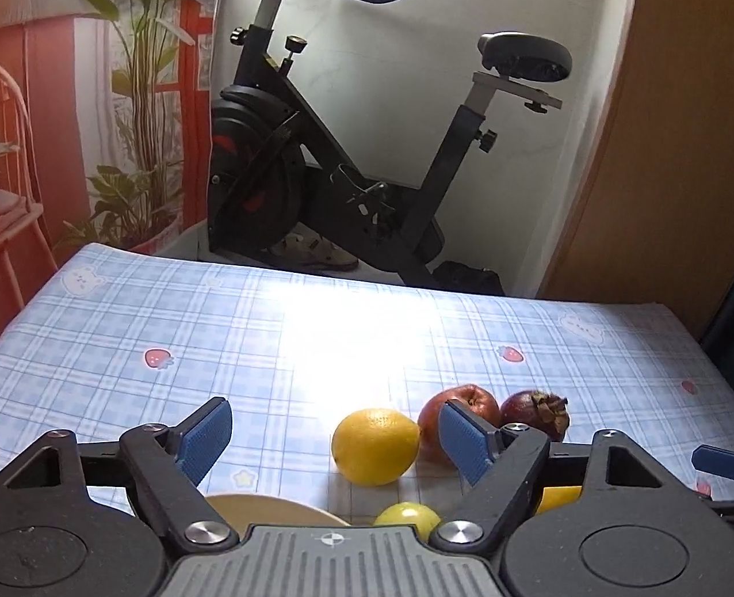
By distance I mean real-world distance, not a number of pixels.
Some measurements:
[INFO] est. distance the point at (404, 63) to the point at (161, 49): 0.682 m.
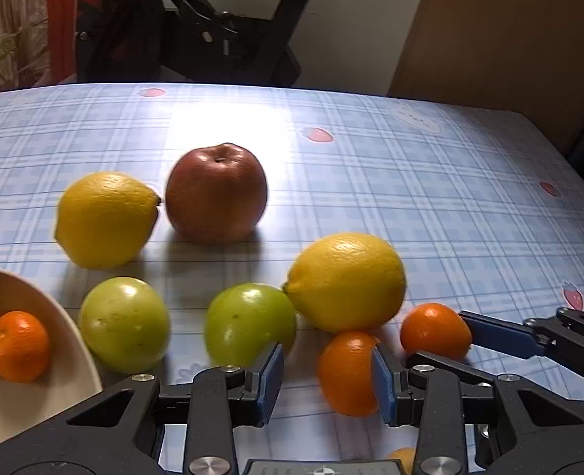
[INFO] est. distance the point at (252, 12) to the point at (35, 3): 0.672 m.
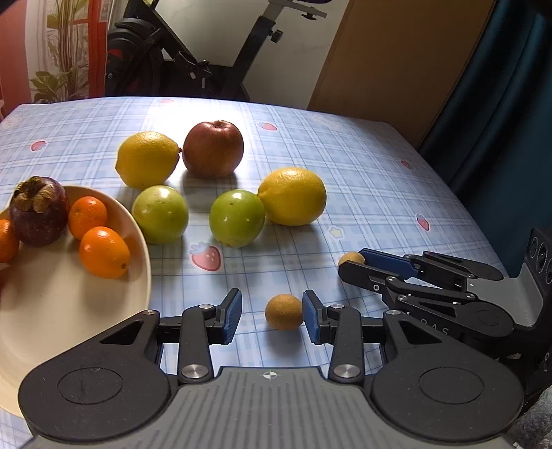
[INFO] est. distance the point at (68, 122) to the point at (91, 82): 0.751 m.
